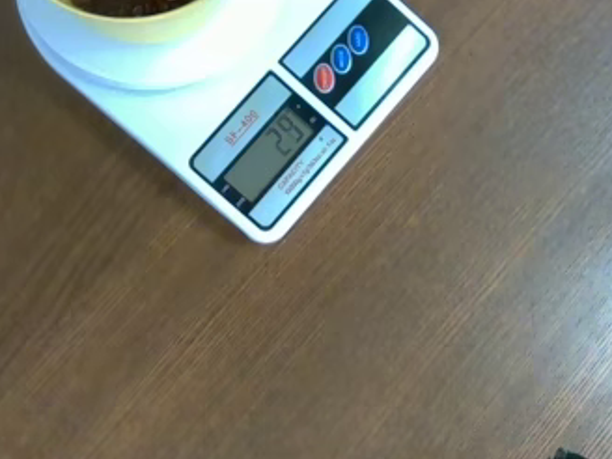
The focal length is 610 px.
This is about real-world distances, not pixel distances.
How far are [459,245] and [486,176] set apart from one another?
42mm

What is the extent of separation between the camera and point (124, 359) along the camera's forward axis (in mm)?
313

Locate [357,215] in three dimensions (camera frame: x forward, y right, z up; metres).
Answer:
(0.338, 0.028, 0.007)

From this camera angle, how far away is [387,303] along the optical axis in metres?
0.33

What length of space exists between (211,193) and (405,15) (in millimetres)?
145

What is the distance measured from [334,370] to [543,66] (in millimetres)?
212

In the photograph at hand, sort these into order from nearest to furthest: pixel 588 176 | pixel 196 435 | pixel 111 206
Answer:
pixel 196 435 < pixel 111 206 < pixel 588 176

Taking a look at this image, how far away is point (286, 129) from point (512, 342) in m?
0.17

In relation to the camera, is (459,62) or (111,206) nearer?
(111,206)

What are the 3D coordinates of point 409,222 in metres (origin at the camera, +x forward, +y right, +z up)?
(0.339, 0.056, 0.003)

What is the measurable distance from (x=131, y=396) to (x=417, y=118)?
0.22 metres

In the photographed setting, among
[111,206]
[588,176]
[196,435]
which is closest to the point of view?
[196,435]

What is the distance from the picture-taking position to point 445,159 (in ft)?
1.14

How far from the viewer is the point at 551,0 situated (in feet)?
1.22

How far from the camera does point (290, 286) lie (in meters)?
0.33

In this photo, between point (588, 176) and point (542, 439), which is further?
point (588, 176)

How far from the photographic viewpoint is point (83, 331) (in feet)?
1.03

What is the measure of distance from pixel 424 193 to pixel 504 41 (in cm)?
10.3

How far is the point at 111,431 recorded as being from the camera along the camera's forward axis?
1.000ft

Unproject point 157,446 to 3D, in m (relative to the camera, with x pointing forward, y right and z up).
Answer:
(0.305, -0.077, -0.113)

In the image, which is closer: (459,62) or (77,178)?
(77,178)

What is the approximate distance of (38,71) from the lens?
340 millimetres

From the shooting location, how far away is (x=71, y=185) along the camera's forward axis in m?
0.33
